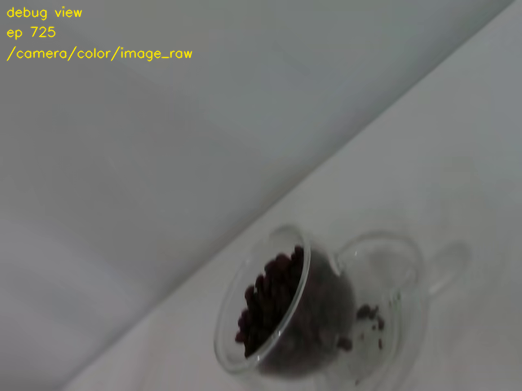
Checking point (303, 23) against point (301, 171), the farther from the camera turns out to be point (301, 171).
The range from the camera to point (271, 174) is 537 millimetres.
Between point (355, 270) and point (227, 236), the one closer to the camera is point (355, 270).
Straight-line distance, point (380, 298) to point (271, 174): 230 millimetres.
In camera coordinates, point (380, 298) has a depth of 340 millimetres.
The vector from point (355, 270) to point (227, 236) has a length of 253 millimetres.
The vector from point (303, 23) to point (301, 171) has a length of 162 millimetres.
